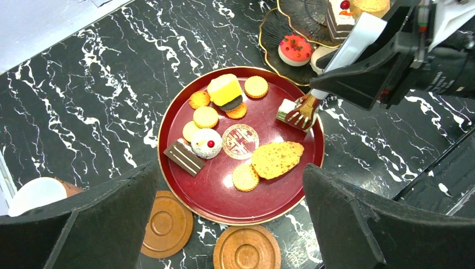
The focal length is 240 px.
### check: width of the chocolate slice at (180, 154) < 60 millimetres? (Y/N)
Y

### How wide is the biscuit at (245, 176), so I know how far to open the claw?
About 43 millimetres

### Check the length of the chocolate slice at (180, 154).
About 70 millimetres

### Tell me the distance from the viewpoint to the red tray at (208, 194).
About 431 millimetres

